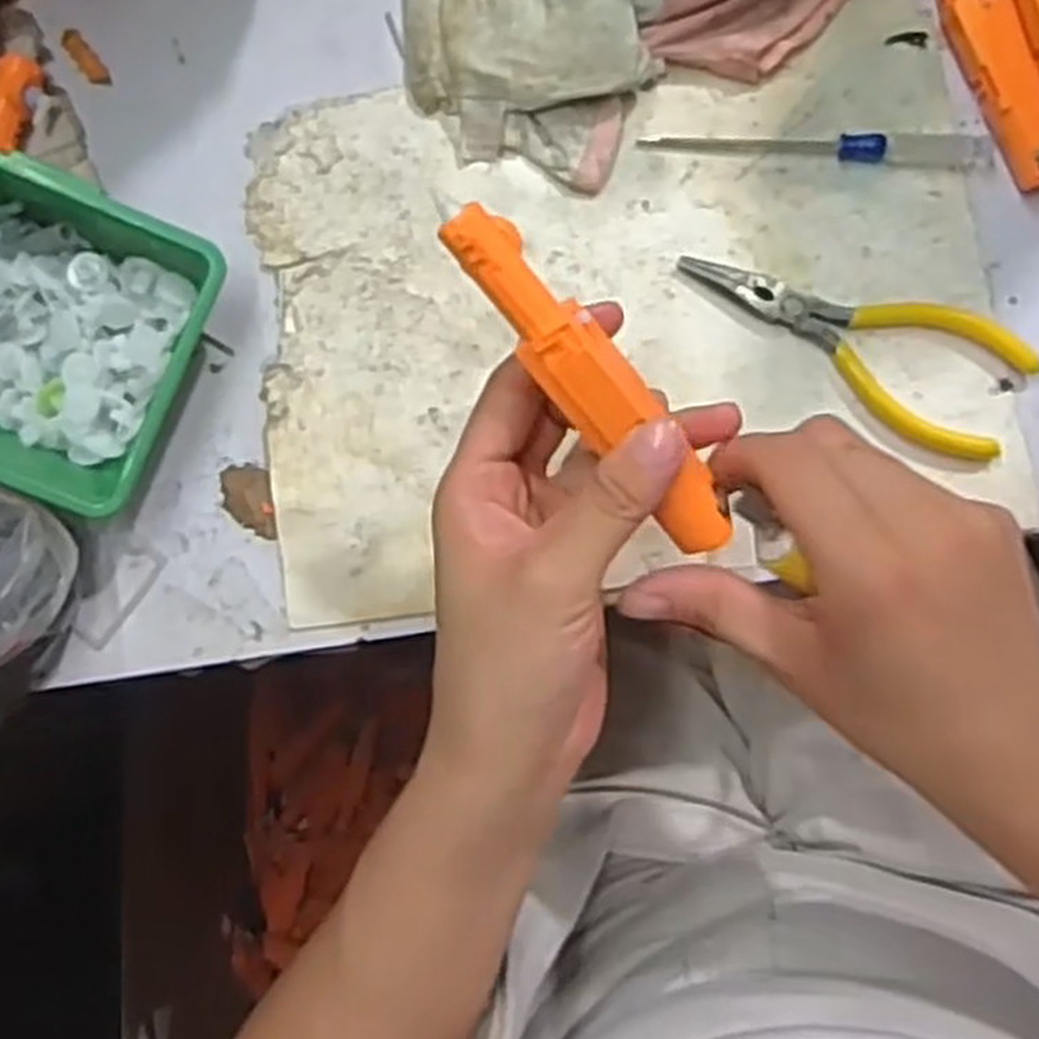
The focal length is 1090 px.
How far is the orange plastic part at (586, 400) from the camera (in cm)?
30.7
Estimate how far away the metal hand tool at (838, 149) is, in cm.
41.3
